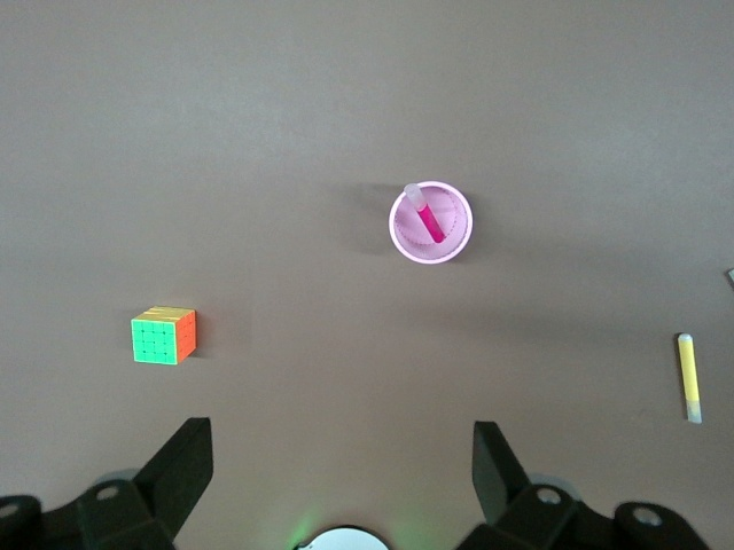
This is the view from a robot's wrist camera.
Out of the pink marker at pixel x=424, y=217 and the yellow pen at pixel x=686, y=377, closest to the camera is the pink marker.
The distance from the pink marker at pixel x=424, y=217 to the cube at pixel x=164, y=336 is 36.3 cm.
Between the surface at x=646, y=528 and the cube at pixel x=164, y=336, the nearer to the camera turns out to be the surface at x=646, y=528.
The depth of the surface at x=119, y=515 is 9.6 cm.
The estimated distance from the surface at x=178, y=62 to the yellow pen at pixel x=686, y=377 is 78.0 cm.
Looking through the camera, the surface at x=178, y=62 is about 54.8 cm away.
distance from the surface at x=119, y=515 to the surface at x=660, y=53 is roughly 65.5 cm
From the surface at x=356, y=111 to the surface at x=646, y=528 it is 53.2 cm.
